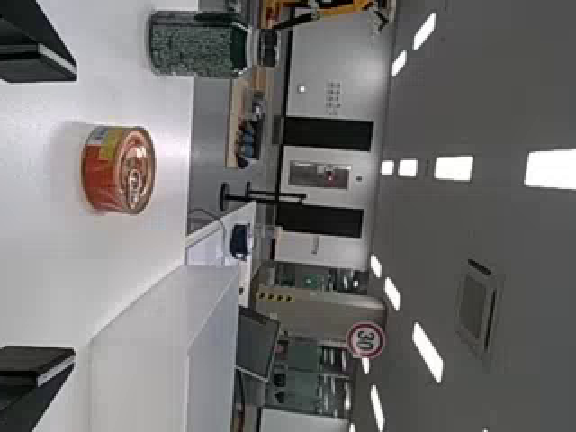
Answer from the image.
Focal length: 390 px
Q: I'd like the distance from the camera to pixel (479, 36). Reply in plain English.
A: Looking through the camera, pixel (479, 36) is about 453 centimetres away.
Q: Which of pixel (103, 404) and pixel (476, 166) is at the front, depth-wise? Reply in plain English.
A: Checking pixel (103, 404) against pixel (476, 166), the one with less depth is pixel (103, 404).
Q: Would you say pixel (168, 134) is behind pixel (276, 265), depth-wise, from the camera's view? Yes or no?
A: no
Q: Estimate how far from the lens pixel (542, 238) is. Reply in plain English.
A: Pixel (542, 238) sits 304 centimetres from the camera.
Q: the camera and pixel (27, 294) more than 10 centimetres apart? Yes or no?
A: yes
